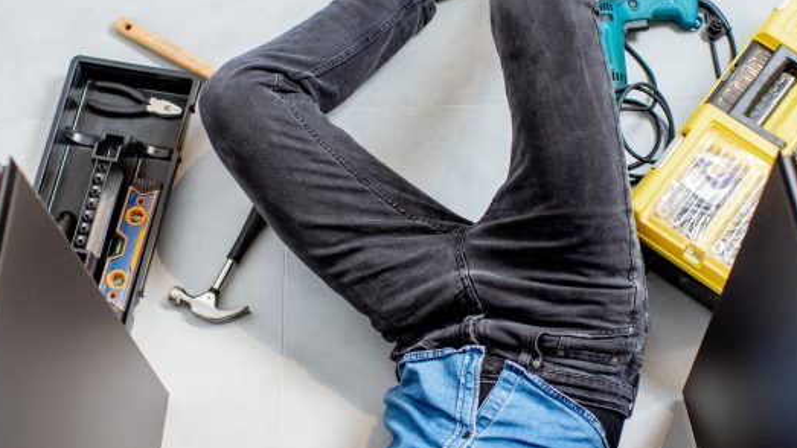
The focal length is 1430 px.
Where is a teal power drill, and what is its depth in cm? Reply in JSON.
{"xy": [640, 19], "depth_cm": 219.0}
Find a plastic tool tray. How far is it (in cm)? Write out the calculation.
Pixel: (115, 168)
Endpoints: (105, 299), (124, 64)
Span in the image = √((124 - 105)² + (299 - 64)²) = 236 px
Actual span ≈ 35.7 cm
Depth = focal length × actual span / span in the image = 1430 × 35.7 / 236 = 216.3 cm
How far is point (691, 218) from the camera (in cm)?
200.9
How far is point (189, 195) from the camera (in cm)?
221.2
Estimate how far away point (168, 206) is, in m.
2.210
